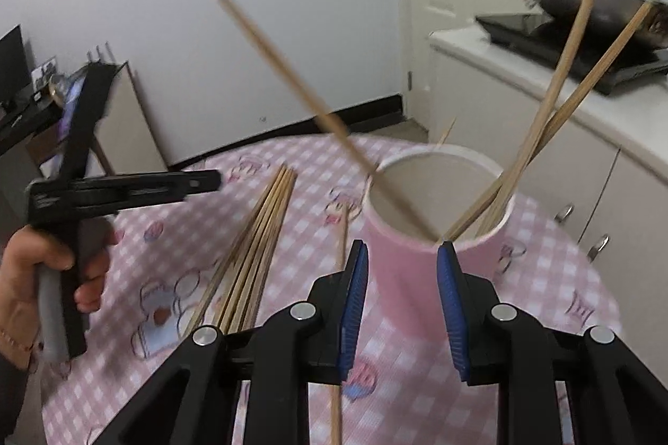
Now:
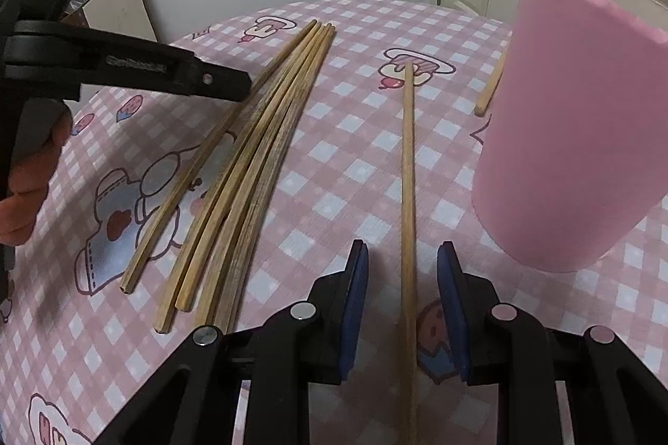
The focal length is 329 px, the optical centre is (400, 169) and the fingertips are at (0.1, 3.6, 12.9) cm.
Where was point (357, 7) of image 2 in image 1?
[313, 146]
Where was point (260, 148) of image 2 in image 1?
[251, 268]
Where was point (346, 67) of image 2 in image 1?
[303, 207]
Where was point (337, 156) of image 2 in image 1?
[298, 274]
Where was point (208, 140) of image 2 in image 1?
[220, 266]
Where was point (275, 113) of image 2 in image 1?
[259, 244]
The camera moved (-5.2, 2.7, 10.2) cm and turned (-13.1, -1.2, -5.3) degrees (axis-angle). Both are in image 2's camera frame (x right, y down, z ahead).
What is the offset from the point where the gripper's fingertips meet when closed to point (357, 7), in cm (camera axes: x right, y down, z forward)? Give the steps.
Same point in image 1: (313, 146)
Lens distortion: too large to triangulate
Depth ≈ 28.7 cm
Right of the camera ≈ -4.1 cm
Down from the camera ≈ -15.6 cm
From the fingertips = (right, down, depth) − fingertips = (-4.1, -15.6, 28.7) − (0.1, 3.6, 12.9) = (-4.2, -19.2, 15.8) cm
Would the fingertips close on that exact spot? no
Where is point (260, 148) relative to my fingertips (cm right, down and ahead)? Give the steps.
Same point in image 1: (251, 268)
Lens distortion: too large to triangulate
Depth ≈ 16.4 cm
Right of the camera ≈ -7.5 cm
Down from the camera ≈ -1.1 cm
From the fingertips = (right, down, depth) − fingertips = (-7.5, -1.1, 16.4) − (0.1, 3.6, 12.9) = (-7.6, -4.7, 3.5) cm
Would the fingertips close on that exact spot? no
